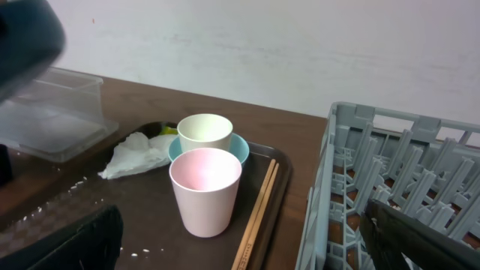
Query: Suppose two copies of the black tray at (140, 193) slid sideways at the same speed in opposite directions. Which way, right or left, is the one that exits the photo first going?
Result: left
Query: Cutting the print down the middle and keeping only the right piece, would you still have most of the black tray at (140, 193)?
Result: no
